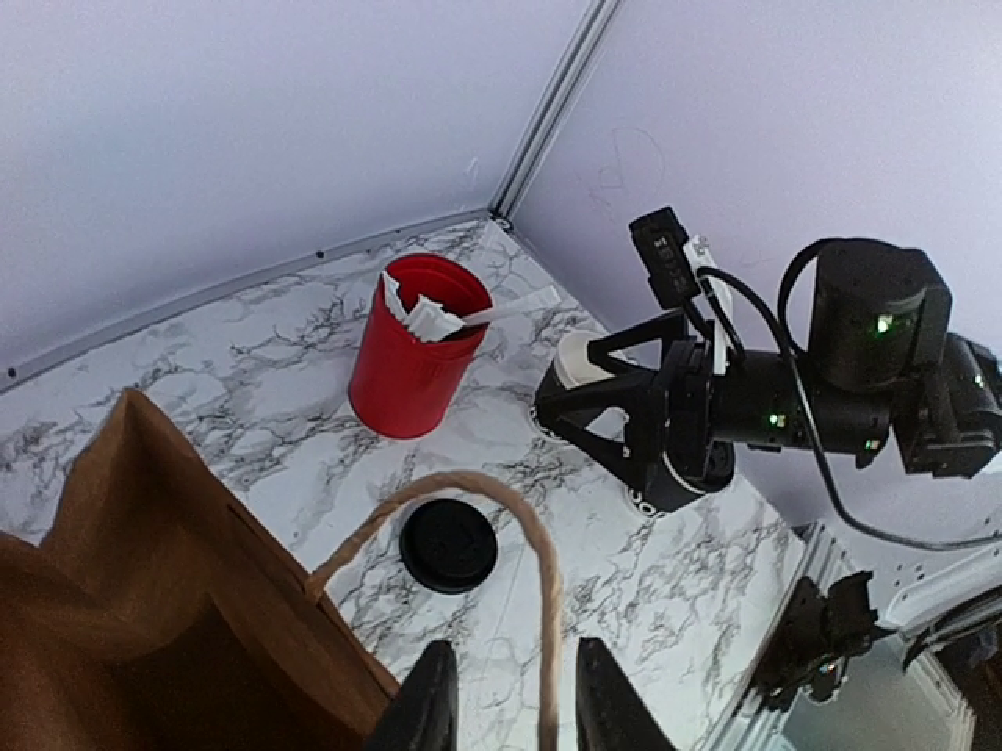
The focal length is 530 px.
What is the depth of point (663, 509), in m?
0.551
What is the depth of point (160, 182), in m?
0.401
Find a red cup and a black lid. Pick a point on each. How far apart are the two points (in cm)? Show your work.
Red cup: at (404, 379), depth ≈ 45.1 cm
Black lid: at (446, 538), depth ≈ 45.2 cm
Difference in the image plane ≈ 14.5 cm
Depth difference = 45.2 - 45.1 = 0.1 cm
Distance = sqrt(difference in the image plane^2 + depth difference^2) = sqrt(14.5^2 + 0.1^2) = 14.5 cm
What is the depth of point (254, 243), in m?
0.560
